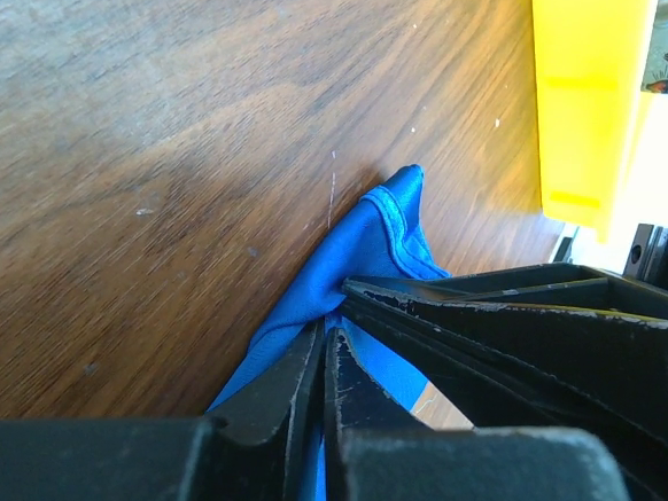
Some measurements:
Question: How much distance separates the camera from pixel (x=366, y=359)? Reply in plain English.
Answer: The distance from the camera to pixel (x=366, y=359) is 16.8 centimeters.

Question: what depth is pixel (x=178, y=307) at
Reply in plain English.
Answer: The z-distance from the camera to pixel (x=178, y=307) is 10.9 centimeters.

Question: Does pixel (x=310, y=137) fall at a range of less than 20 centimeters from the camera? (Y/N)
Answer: Y.

